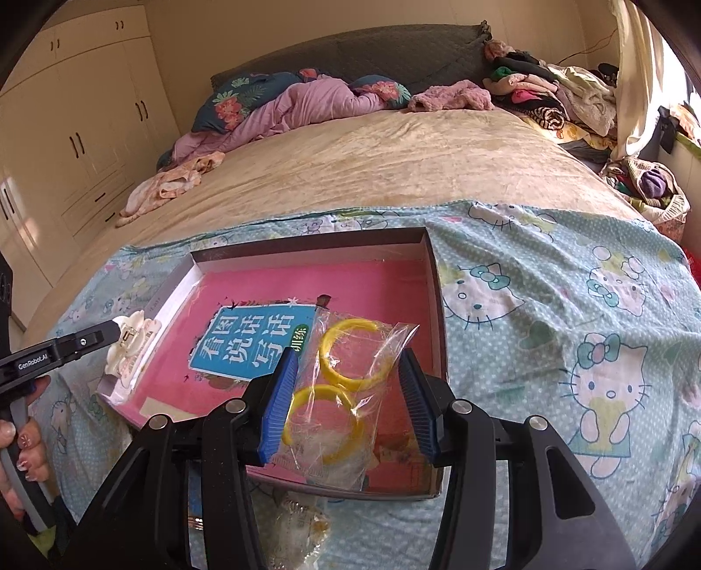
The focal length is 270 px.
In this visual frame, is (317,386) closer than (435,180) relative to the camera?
Yes

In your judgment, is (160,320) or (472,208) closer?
(160,320)

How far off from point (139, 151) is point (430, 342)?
2792mm

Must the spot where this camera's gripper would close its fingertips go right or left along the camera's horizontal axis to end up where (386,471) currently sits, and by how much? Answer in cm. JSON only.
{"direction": "right", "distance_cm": 2.2}

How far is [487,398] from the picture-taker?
0.502 feet

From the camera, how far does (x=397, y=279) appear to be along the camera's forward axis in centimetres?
25.5

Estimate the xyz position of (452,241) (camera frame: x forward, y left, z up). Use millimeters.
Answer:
(277, -115, 51)

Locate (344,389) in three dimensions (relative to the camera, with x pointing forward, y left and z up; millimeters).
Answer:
(117, 2, -46)

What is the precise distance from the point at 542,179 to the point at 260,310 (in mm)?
524

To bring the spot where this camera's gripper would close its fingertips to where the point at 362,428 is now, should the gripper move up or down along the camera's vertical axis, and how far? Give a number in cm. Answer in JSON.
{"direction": "down", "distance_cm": 2.6}

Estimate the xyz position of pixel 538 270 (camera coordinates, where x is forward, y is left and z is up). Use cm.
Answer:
(22.2, -19.2, 1.8)

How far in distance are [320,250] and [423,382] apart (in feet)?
0.707

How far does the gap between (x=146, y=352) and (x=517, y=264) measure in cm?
40.4

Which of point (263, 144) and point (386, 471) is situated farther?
point (263, 144)

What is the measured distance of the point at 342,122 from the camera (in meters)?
1.051

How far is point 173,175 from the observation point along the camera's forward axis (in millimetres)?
855

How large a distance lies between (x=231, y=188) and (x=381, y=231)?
53.0 cm

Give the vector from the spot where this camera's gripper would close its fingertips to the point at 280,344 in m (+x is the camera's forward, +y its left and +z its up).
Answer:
(0.089, 0.058, -0.011)

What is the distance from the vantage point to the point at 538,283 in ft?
0.670

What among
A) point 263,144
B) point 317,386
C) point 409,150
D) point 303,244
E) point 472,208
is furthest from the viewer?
point 263,144

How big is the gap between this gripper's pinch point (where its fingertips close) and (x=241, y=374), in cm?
12.3

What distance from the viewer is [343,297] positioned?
0.249 meters

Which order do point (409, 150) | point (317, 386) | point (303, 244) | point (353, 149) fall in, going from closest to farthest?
point (317, 386) < point (303, 244) < point (409, 150) < point (353, 149)

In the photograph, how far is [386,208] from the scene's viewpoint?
0.358 metres

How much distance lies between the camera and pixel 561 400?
0.418ft

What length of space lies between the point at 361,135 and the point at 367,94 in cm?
61.5

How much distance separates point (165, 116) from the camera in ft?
6.059
